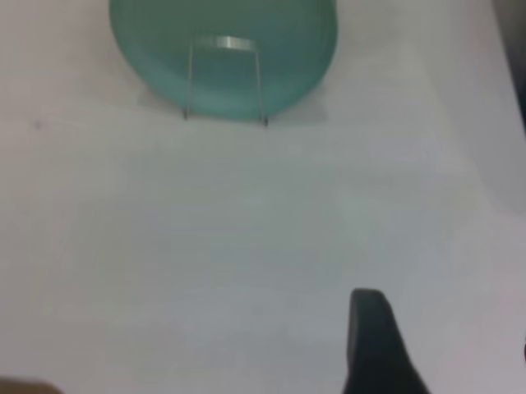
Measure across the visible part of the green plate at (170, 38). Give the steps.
Physical size ~ 21.0 cm
Opposite edges: (127, 59), (330, 59)
Apparent size = 330 - 127 = 203 px
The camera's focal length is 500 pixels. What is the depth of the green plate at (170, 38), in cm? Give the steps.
Depth = focal length * physical size / apparent size = 500 * 21.0 / 203 = 51.7 cm
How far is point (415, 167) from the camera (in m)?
0.516
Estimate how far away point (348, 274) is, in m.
0.454
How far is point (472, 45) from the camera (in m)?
0.604
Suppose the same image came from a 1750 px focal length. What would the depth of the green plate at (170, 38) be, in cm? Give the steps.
Depth = focal length * physical size / apparent size = 1750 * 21.0 / 203 = 181.0 cm
